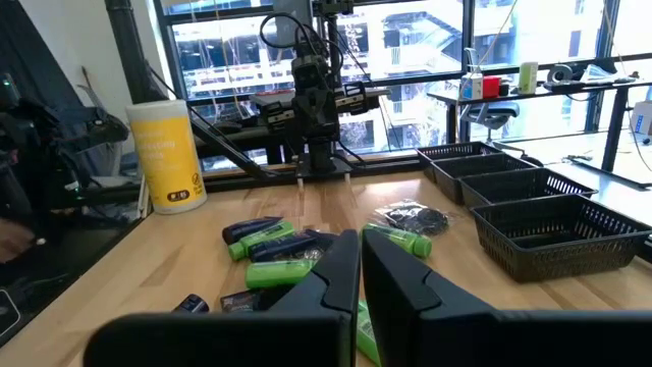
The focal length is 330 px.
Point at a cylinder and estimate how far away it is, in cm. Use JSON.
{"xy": [166, 153], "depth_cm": 61.2}
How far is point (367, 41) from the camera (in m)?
3.387
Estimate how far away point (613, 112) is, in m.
2.668
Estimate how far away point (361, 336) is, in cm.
29.6
